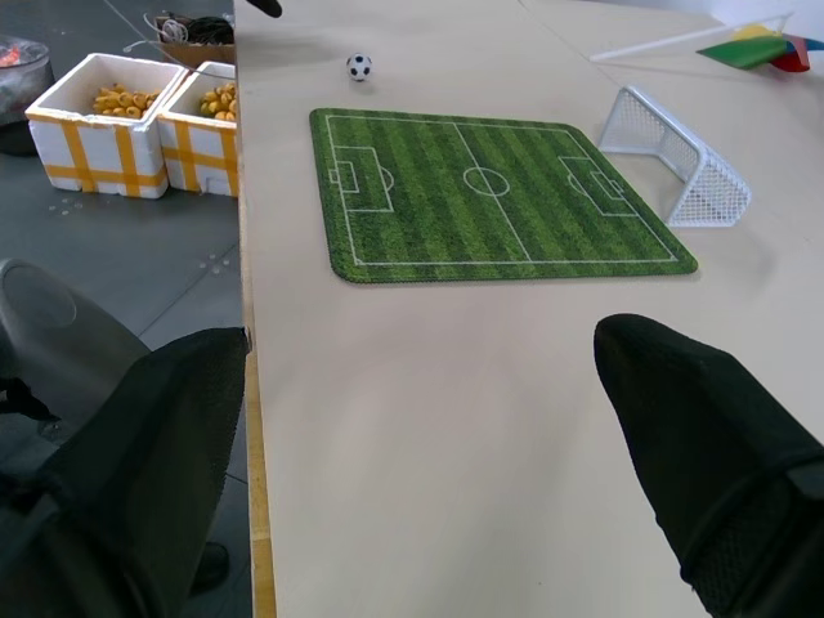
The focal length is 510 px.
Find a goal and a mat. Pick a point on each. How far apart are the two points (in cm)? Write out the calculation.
Goal: at (676, 157), depth ≈ 41.6 cm
Mat: at (489, 196), depth ≈ 34.0 cm
Offset in the image plane ≈ 17.5 cm
Depth offset = 41.6 − 34.0 = 7.6 cm
Total distance = √(offset in the image plane² + depth offset²) = √(17.5² + 7.6²) = 19.1 cm
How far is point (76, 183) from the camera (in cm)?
138.2
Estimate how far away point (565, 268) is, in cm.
29.7
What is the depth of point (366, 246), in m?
0.283
